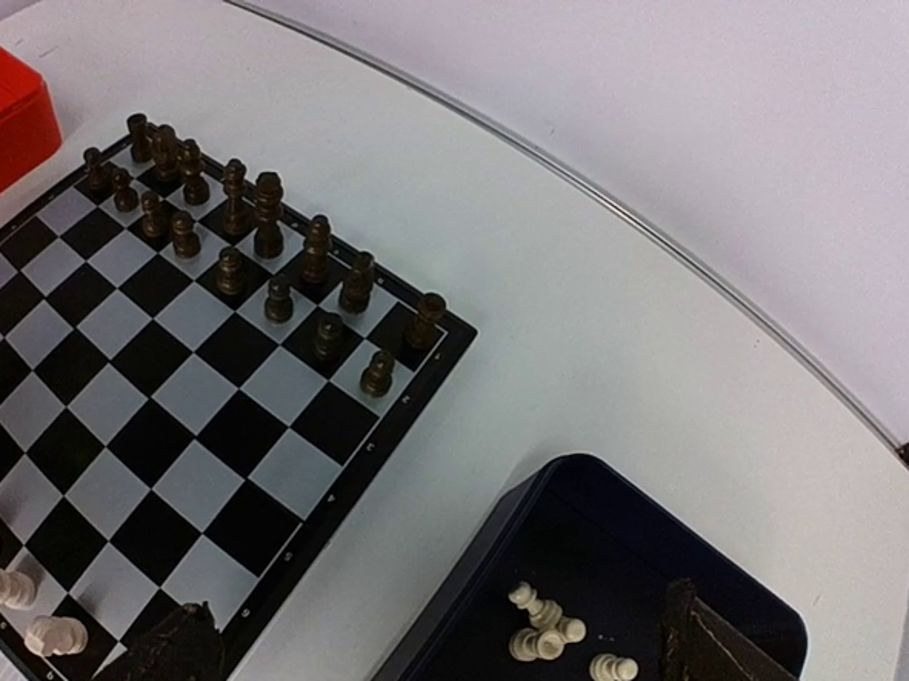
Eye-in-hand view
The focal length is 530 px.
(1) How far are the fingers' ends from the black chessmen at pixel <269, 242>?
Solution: approx. 9.4 inches
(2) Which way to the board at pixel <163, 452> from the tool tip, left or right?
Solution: left
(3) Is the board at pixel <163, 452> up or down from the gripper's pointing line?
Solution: down
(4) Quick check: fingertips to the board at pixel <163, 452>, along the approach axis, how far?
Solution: approx. 4.8 inches
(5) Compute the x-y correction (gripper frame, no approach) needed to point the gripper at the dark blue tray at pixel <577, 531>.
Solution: right: 3.0 inches, down: 4.3 inches
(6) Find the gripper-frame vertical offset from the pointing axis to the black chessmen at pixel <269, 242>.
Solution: up: 1.1 inches
